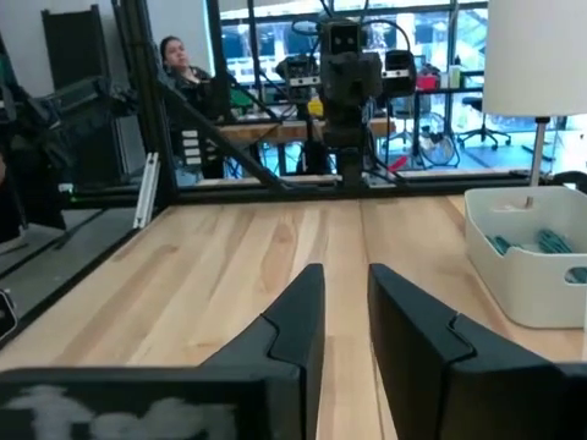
The spot at <522, 326> sits 37 cm from the camera.
Measured from the camera, the closer of the spot at <241, 258> and the spot at <235, 306> is the spot at <235, 306>.
From where the picture was taken, the spot at <413, 216> is about 65 cm away.
Taking depth into account, the spot at <522, 326> and the spot at <541, 209> are 20 cm apart.
